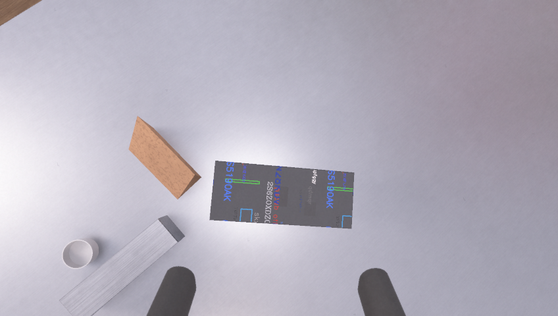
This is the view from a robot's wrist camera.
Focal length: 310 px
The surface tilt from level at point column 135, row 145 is 58°.
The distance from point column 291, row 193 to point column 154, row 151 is 154 mm.
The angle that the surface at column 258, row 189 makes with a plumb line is 90°.
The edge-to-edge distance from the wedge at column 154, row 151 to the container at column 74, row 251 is 94 mm.
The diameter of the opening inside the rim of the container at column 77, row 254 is 28 mm.
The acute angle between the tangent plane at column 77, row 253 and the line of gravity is 90°.
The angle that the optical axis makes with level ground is 80°.
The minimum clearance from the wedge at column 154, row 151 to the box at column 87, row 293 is 21 mm.
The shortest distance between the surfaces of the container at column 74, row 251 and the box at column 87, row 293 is 12 mm.
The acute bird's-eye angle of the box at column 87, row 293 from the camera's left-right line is 41°.
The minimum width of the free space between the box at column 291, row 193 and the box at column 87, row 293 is 43 mm.
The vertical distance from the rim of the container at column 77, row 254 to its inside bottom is 12 mm.
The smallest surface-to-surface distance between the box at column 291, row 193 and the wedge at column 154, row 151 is 20 mm.
